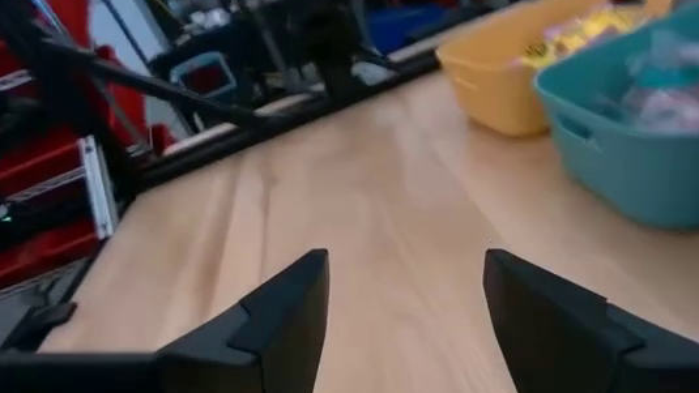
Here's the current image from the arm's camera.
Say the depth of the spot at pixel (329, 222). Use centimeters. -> 40.1 centimeters.
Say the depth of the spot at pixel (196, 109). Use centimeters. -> 62.5 centimeters.
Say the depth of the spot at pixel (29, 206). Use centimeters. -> 71.5 centimeters.
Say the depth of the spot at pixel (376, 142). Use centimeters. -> 51.0 centimeters.
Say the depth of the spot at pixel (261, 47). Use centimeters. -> 271.3 centimeters.
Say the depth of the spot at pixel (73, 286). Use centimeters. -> 49.2 centimeters.
